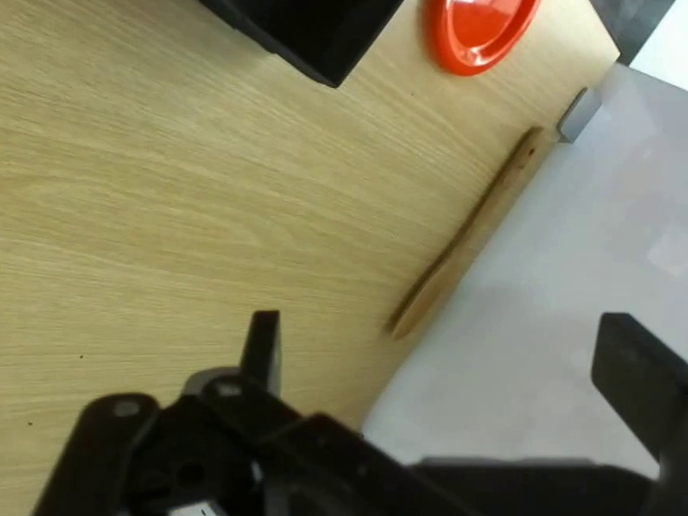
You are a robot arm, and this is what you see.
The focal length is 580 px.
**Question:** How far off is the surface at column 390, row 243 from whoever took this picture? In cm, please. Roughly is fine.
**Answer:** 61 cm

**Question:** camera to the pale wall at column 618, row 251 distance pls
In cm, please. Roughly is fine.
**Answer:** 68 cm

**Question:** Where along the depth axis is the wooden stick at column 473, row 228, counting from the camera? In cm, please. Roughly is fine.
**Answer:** 68 cm

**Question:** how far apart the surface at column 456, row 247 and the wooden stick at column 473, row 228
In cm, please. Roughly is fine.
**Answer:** 3 cm

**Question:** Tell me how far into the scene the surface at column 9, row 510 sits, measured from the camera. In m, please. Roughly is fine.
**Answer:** 0.48 m

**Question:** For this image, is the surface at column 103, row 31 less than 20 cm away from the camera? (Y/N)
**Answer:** N

